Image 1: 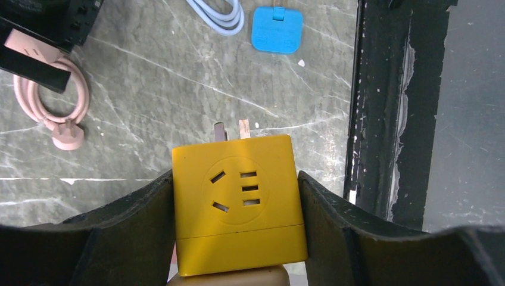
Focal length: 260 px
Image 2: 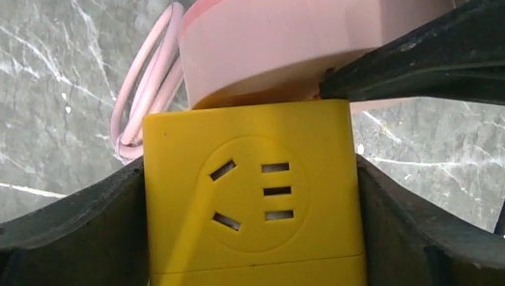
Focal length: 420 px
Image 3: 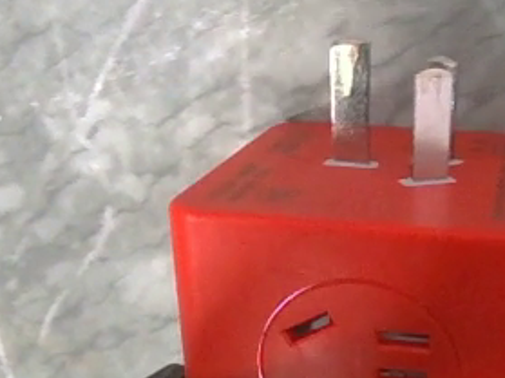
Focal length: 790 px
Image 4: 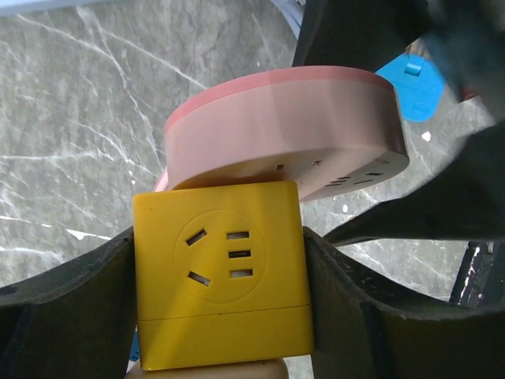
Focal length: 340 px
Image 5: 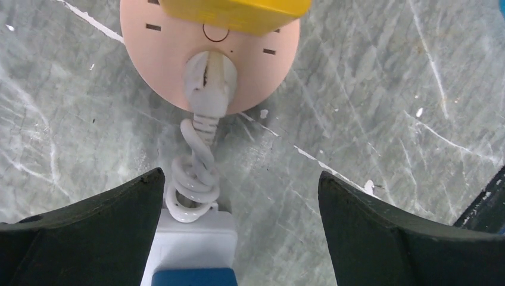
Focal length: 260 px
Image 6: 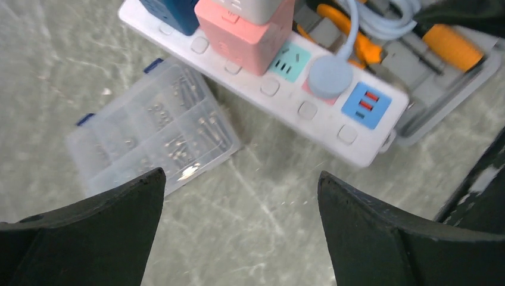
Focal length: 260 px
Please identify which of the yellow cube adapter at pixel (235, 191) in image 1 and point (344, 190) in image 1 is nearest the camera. The yellow cube adapter at pixel (235, 191) in image 1.
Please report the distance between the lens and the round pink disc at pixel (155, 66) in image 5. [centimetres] 14.3 centimetres.
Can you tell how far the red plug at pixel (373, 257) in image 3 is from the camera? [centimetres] 11.4 centimetres.
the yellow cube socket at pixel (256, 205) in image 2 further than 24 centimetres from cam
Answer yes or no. No.
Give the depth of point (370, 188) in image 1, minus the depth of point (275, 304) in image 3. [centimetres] 26.8 centimetres.
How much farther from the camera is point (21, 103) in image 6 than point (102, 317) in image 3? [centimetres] 20.7 centimetres.
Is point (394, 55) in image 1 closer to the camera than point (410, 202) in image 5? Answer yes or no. No.
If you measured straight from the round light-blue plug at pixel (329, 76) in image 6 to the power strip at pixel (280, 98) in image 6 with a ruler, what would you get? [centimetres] 4.8 centimetres.
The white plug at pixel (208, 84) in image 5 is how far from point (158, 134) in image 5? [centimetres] 7.3 centimetres.
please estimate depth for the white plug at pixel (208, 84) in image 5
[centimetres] 13.1 centimetres.
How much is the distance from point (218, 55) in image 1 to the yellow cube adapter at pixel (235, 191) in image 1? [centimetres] 28.4 centimetres.
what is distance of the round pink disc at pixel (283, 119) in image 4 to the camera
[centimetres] 10.5 centimetres.
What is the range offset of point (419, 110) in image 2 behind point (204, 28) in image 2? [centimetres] 21.0 centimetres.
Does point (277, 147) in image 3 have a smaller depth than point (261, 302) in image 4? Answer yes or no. No.
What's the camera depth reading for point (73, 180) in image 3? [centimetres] 19.3 centimetres.
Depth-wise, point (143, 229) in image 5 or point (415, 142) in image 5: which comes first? Point (143, 229) in image 5.
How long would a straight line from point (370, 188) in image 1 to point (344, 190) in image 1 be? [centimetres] 3.8 centimetres.
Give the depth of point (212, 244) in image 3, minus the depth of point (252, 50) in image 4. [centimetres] -21.4 centimetres.
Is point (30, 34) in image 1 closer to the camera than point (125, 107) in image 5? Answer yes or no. No.
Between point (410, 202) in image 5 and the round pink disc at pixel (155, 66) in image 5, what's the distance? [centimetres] 26.5 centimetres.
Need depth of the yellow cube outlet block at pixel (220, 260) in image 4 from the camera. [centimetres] 11.4 centimetres.
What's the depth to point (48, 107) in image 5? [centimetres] 16.4 centimetres.
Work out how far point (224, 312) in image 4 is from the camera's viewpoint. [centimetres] 11.0 centimetres.
